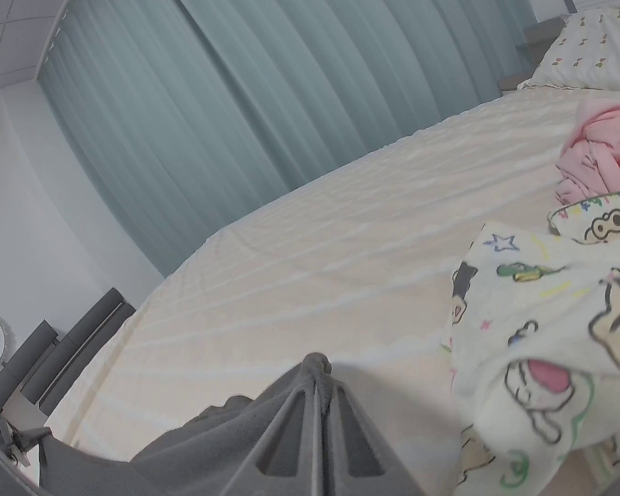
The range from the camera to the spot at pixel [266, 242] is 59.4 cm.
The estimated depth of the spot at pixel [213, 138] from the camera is 141.0 cm.
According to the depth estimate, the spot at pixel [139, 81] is 125.7 cm from the camera.
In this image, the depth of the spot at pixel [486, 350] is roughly 9.5 cm.
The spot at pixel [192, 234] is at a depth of 191.0 cm.
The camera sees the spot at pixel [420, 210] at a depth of 32.3 cm.
